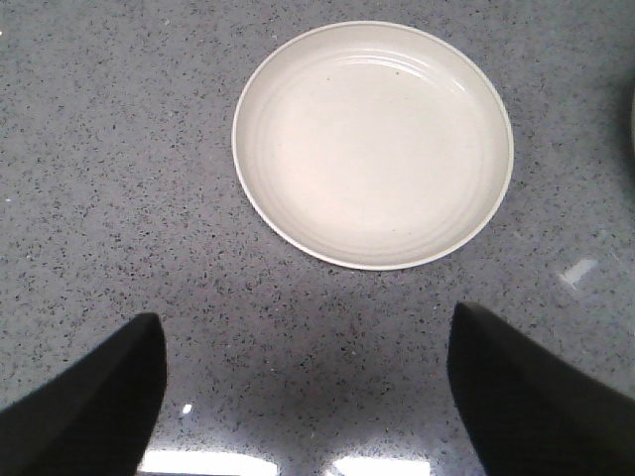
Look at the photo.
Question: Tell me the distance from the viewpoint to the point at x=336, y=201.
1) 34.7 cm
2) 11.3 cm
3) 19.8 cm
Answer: 1

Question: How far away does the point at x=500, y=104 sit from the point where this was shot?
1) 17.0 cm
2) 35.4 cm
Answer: 2

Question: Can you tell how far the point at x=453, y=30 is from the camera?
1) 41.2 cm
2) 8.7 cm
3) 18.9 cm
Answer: 1

